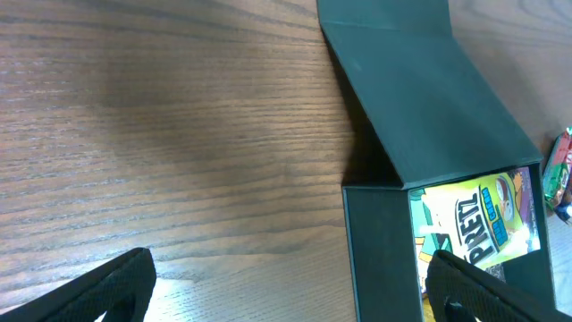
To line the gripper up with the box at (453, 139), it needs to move 148 millimeters to the right.
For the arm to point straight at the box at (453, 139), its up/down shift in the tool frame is 24 millimeters down.
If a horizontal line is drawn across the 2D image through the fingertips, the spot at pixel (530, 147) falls above it.
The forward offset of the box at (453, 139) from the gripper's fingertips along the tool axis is 170 millimeters.
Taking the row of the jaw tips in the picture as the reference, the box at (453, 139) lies above it.
